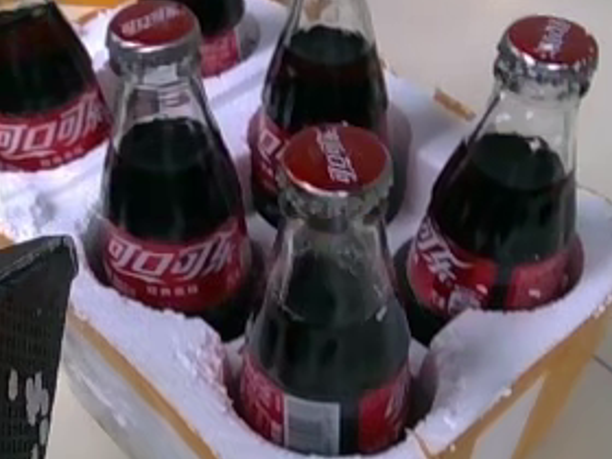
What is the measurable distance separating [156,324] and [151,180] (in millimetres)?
47

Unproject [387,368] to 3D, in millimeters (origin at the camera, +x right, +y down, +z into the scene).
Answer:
(22, 38, 242)

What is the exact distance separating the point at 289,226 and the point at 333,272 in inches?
0.63

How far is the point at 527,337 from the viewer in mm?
278

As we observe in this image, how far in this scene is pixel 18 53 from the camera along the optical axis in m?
0.31

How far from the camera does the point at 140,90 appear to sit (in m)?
0.26

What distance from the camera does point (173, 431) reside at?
0.27 m

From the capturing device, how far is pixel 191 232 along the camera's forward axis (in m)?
0.28

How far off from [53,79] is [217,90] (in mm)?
76

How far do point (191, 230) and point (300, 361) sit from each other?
0.07 m

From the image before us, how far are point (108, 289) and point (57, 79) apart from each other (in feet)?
0.30

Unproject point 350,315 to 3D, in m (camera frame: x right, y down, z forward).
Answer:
(0.011, 0.022, 0.226)

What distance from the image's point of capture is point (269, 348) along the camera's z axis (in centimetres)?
23.7

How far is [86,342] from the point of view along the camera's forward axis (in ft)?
0.95

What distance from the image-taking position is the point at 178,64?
0.26 m

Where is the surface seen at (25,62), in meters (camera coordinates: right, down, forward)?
(-0.105, -0.062, 0.316)

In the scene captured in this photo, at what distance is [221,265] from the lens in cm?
29.6

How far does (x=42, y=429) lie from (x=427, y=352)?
0.21 metres
